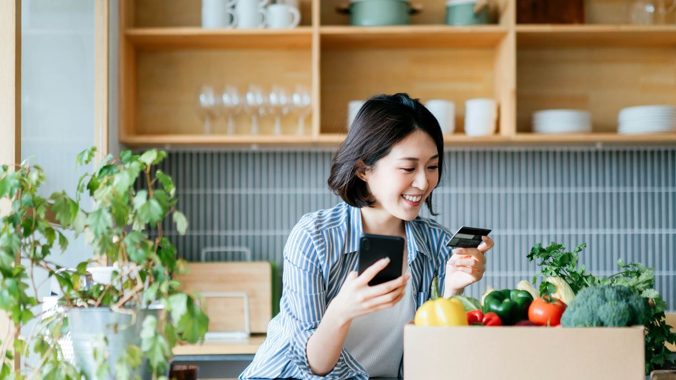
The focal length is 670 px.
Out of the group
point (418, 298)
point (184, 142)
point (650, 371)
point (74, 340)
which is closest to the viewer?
point (74, 340)

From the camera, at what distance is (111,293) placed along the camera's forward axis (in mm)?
1015

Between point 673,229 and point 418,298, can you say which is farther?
point 673,229

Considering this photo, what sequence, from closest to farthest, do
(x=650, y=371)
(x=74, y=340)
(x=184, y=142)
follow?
(x=74, y=340) → (x=650, y=371) → (x=184, y=142)

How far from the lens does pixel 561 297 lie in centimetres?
159

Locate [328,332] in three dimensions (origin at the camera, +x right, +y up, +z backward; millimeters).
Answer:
(-17, -259, -1226)

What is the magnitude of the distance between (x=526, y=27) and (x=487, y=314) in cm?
179

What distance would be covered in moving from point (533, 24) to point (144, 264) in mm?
2264

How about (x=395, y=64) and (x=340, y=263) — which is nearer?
(x=340, y=263)

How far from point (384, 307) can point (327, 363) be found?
0.22 m

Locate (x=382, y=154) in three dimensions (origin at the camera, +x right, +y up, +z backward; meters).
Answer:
(0.09, 0.07, -1.39)

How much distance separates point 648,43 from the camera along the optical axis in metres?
2.81

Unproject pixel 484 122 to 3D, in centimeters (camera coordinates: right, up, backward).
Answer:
(58, 27, -267)

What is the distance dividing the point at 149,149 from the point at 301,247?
168 cm

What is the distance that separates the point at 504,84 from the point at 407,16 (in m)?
0.47

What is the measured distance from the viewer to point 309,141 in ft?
8.68

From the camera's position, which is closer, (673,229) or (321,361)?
(321,361)

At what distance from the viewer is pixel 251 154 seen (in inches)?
115

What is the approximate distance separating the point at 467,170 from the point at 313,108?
74 centimetres

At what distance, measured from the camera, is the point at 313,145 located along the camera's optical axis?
2.80m

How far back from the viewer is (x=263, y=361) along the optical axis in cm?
145

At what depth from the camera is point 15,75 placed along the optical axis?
5.38 feet

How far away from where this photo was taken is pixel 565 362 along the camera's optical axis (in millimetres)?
964
